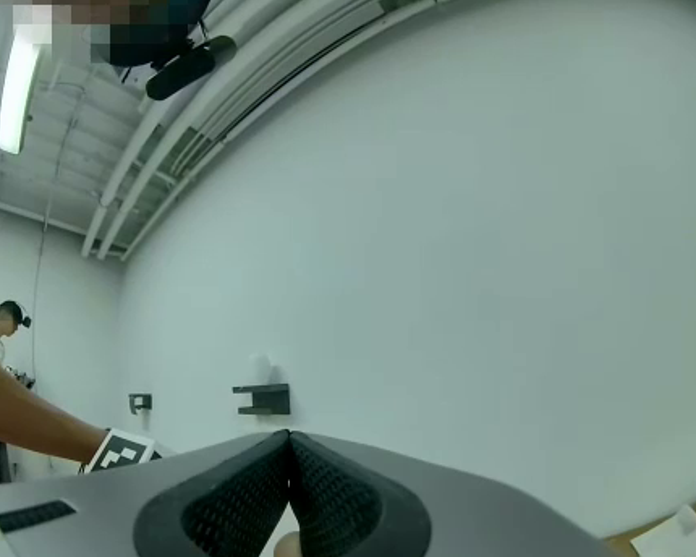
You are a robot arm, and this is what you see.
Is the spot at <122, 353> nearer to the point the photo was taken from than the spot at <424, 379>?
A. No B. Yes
A
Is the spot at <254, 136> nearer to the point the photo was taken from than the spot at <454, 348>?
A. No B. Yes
A
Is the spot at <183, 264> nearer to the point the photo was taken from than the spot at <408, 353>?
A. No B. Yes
A
